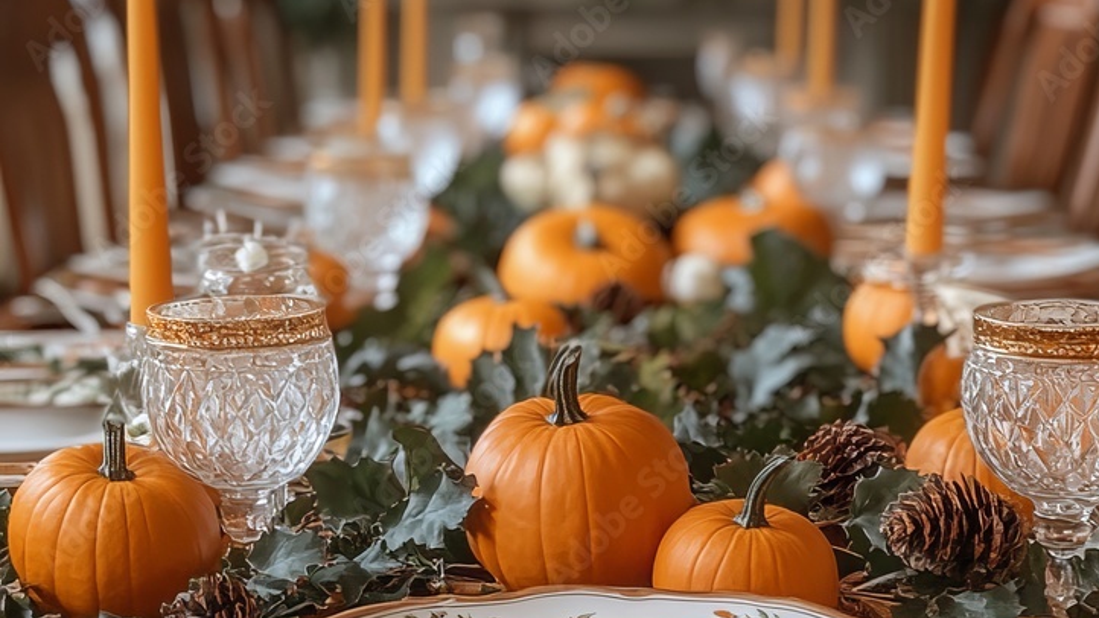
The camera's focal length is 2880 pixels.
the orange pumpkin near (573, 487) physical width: 0.090 metres
